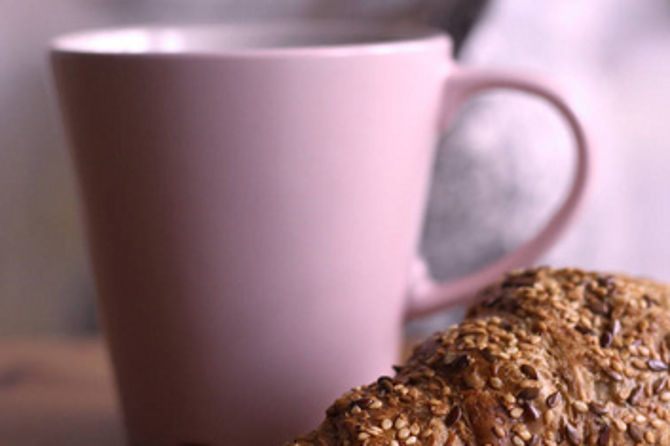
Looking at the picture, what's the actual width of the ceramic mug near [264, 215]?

9.8 centimeters

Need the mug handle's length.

5.9 centimeters

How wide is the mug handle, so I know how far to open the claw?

4.0 centimeters

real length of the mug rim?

10.0 centimeters

